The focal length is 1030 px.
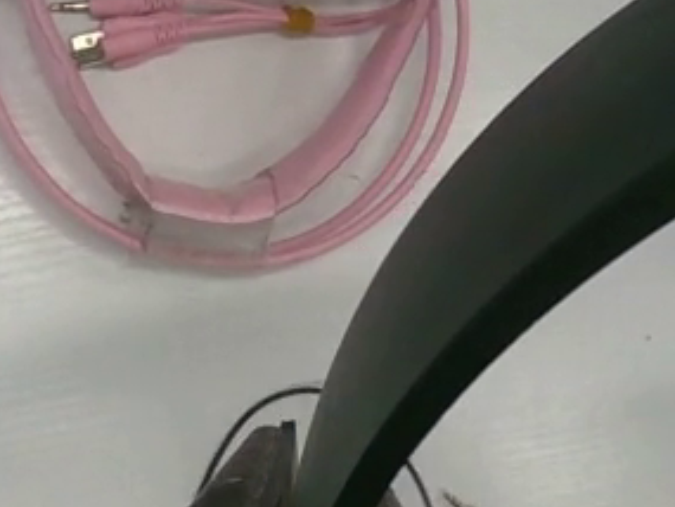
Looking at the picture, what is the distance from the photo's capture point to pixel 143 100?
396mm

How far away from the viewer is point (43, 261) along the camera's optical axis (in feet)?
1.246

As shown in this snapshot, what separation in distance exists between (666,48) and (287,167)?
12.18 inches

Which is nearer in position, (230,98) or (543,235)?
(543,235)

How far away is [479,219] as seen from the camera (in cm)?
8.1

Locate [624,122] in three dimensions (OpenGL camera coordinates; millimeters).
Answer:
(20, 9, -72)

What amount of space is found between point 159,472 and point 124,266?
0.263 ft

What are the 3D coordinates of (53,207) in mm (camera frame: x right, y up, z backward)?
(-105, 17, -383)

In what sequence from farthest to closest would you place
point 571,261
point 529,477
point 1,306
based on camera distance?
1. point 529,477
2. point 1,306
3. point 571,261

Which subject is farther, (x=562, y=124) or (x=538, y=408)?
(x=538, y=408)

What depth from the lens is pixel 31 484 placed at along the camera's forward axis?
1.227 ft

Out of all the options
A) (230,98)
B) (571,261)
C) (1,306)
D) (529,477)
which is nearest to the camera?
(571,261)

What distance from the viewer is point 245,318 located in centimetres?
40.7

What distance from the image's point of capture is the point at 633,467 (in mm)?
472

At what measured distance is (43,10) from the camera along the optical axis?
1.108 ft

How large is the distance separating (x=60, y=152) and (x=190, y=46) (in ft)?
0.216

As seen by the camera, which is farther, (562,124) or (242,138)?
(242,138)

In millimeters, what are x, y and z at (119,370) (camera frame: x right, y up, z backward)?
(-82, -45, -388)

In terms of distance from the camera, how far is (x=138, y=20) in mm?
388

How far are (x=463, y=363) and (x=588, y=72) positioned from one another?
2.4 centimetres

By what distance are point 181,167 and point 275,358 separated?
0.275ft

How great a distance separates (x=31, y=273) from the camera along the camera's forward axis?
378 millimetres
